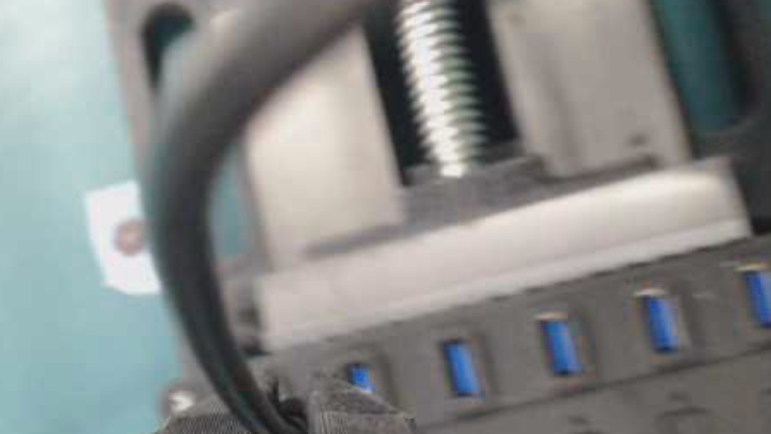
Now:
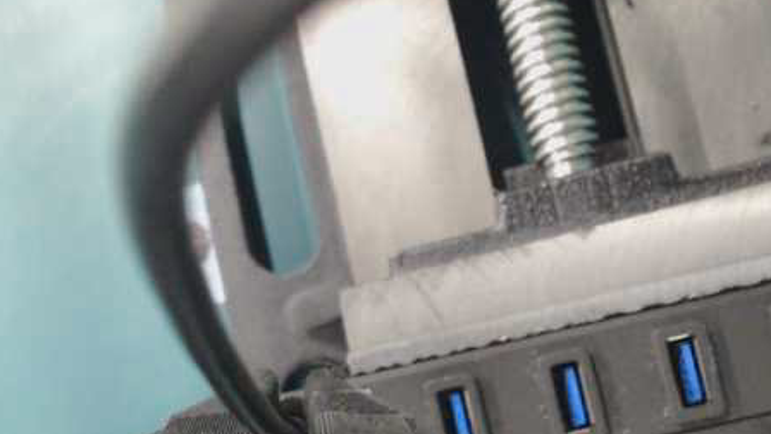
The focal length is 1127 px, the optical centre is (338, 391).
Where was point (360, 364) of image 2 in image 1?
[278, 342]
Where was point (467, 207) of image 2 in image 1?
[371, 203]
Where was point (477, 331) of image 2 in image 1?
[379, 313]
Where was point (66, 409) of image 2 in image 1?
[22, 388]
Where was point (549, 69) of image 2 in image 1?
[443, 80]
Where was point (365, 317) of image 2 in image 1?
[283, 301]
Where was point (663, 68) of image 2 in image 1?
[546, 77]
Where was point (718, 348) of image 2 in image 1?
[584, 325]
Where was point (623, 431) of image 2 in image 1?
[503, 398]
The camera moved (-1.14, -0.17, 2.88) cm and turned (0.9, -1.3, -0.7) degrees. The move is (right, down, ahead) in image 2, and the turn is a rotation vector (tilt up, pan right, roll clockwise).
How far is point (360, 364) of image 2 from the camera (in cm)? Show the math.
In image 1: (278, 342)
Lens distortion: small
Corrected for the turn = (278, 342) rotated by (-0.9, 1.3, 0.7) degrees = (304, 359)
Parallax in x = 304 − 360 = -56 px
Pixels from centre = 304 − 338 = -34 px
Depth = (focal length × move right − pixels from centre × move ahead) ÷ parallax = (1127 × (-1.14) − (-34) × 2.88) ÷ (-56) = (-1284.78 − (-97.92)) ÷ (-56) = -1186.86 ÷ (-56) = 21.2 cm
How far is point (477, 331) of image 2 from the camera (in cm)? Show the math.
In image 1: (379, 313)
Lens distortion: small
Corrected for the turn = (379, 313) rotated by (-0.9, 1.3, 0.7) degrees = (405, 331)
Parallax in x = 405 − 477 = -72 px
Pixels from centre = 405 − 338 = 67 px
Depth = (focal length × move right − pixels from centre × move ahead) ÷ parallax = (1127 × (-1.14) − 67 × 2.88) ÷ (-72) = (-1284.78 − 192.96) ÷ (-72) = -1477.74 ÷ (-72) = 20.5 cm
